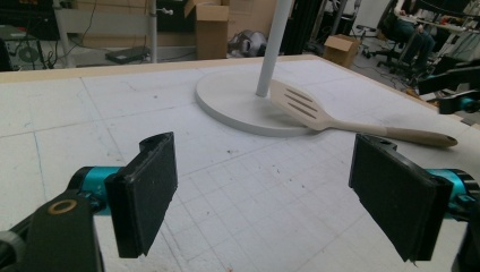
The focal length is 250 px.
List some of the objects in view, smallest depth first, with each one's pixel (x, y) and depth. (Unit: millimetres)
- beige slotted spatula: [298, 104]; 346 mm
- white round stand: [230, 98]; 373 mm
- cardboard box: [212, 16]; 2140 mm
- cardboard box: [340, 49]; 2784 mm
- black office chair: [386, 23]; 3482 mm

